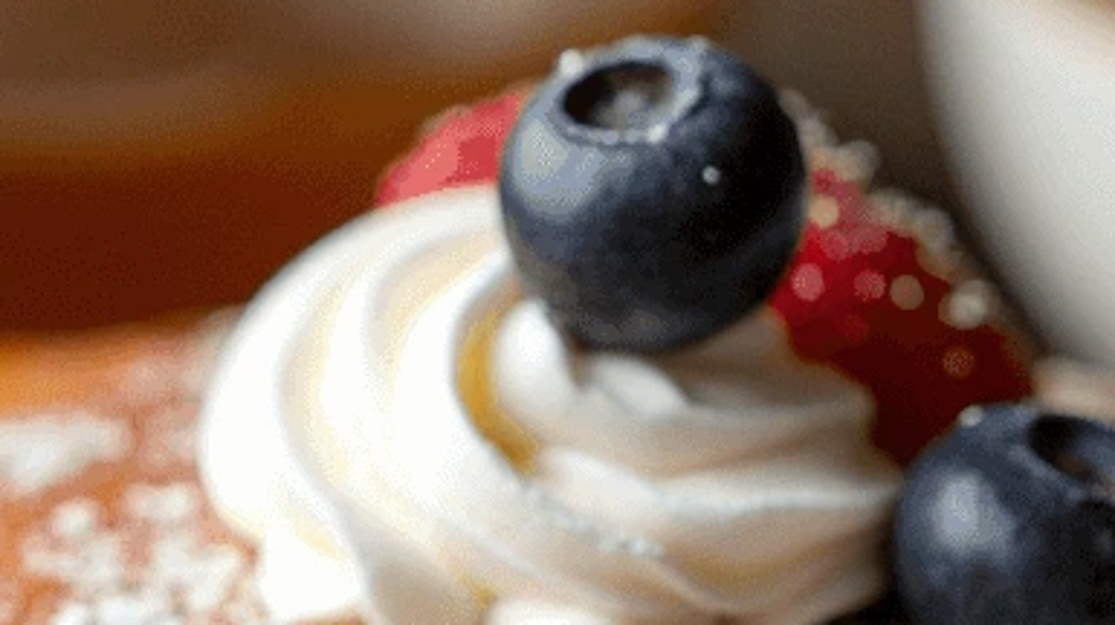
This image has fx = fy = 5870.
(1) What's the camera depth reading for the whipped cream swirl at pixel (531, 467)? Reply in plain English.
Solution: The whipped cream swirl at pixel (531, 467) appears at a camera distance of 283 millimetres.
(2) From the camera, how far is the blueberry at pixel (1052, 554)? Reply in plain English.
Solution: The blueberry at pixel (1052, 554) has a depth from the camera of 271 millimetres.
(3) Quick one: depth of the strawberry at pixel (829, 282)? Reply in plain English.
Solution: Along the camera's viewing axis, the strawberry at pixel (829, 282) is 289 millimetres out.
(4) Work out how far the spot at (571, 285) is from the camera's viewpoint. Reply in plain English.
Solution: The camera is separated from the spot at (571, 285) by 279 millimetres.
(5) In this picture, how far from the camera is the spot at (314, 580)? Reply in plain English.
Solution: From the viewpoint of this photo, the spot at (314, 580) is 281 millimetres away.
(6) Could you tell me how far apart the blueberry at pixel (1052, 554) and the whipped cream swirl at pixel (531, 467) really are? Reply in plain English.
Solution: The blueberry at pixel (1052, 554) and the whipped cream swirl at pixel (531, 467) are 27 millimetres apart.
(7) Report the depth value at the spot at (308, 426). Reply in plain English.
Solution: The camera is separated from the spot at (308, 426) by 286 millimetres.
